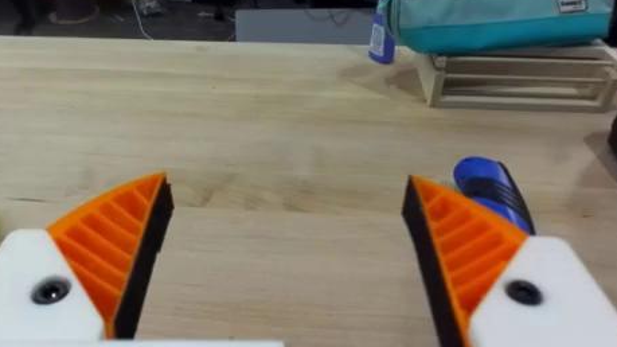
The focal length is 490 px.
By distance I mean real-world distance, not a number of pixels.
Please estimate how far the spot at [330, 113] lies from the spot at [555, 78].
About 0.238 m
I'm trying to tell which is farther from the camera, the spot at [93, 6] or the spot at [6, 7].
The spot at [93, 6]
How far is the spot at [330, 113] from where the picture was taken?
About 0.519 m
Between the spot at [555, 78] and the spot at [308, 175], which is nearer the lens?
The spot at [308, 175]
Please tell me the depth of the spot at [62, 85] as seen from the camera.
About 0.546 m
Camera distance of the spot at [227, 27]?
About 2.803 m
